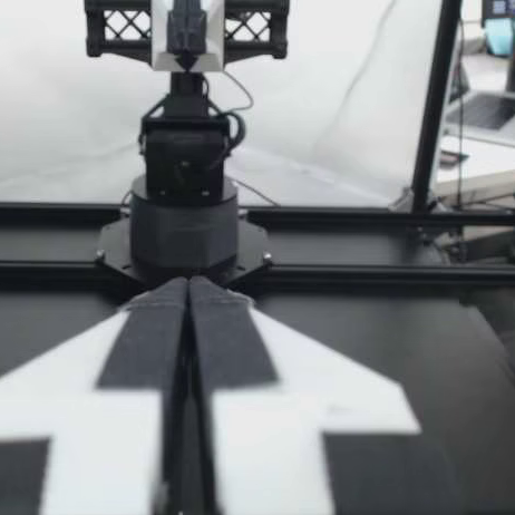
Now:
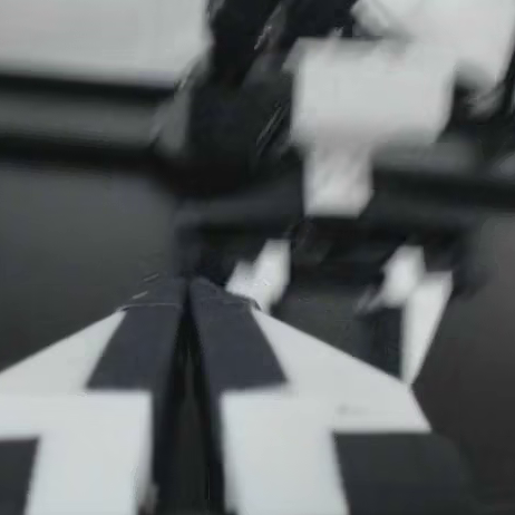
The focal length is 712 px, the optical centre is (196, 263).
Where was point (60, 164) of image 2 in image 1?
[12, 290]
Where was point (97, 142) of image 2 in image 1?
[46, 267]
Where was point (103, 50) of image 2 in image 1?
[49, 186]
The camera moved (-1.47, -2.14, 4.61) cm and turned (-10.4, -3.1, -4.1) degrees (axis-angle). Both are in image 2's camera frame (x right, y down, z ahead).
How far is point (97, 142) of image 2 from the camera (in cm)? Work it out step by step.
In image 1: (46, 267)
Lens distortion: small
Corrected for the turn = (46, 267) rotated by (10.4, 3.1, 4.1) degrees = (88, 128)
Disparity in y = 128 - 142 = -14 px
Pixels from centre = 128 - 263 = -135 px
Depth = (focal length × move down - pixels from centre × move ahead) / disparity = (712 × (-2.14) - (-135) × 4.61) / (-14) = (-1523.68 - (-622.35)) / (-14) = -901.33 / (-14) = 64.4 cm
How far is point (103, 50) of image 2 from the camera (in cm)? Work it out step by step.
In image 1: (49, 186)
Lens distortion: small
Corrected for the turn = (49, 186) rotated by (10.4, 3.1, 4.1) degrees = (95, 43)
Disparity in x = 95 - 103 = -8 px, too small to triangulate
Estimated depth ≈ 76.9 cm
